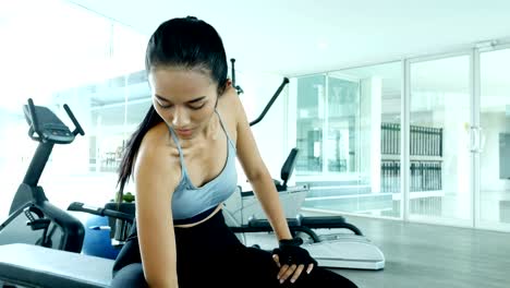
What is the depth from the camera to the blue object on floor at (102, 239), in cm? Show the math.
Opposite edges: (101, 216), (101, 257)
True span parallel to the image plane ≈ 25.6 cm
Span in the image = 257 - 216 = 41 px
Focal length ≈ 420 px
Distance from the camera = focal length · true span / span in the image = 420 · 25.6 / 41 = 262.2 cm
